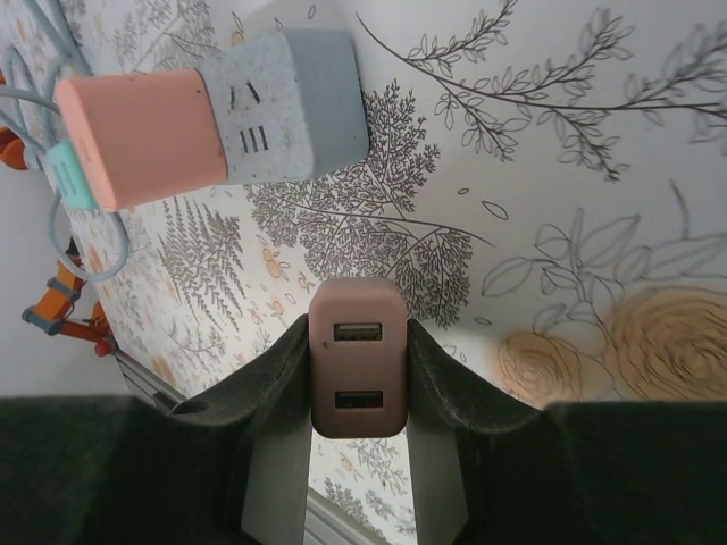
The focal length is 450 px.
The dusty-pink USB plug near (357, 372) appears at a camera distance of 12 centimetres.
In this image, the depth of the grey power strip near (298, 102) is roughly 13 centimetres.
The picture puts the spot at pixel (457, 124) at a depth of 12 centimetres.
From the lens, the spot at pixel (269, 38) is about 13 centimetres away.
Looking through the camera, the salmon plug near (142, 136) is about 15 centimetres away.
